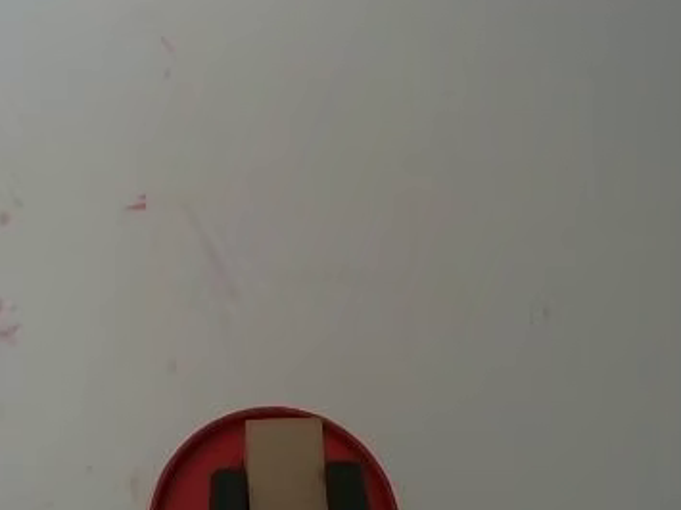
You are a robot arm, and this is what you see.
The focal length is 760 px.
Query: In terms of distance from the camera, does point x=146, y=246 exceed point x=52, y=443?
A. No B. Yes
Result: B. Yes
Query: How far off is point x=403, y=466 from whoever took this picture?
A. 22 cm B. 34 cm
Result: A. 22 cm
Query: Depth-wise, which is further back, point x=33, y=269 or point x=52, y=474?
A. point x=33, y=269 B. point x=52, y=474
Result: A. point x=33, y=269
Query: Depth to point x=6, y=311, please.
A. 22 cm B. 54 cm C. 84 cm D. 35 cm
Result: A. 22 cm
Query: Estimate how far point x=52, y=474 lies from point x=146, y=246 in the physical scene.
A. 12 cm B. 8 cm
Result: B. 8 cm
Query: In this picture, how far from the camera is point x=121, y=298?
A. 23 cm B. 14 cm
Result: A. 23 cm
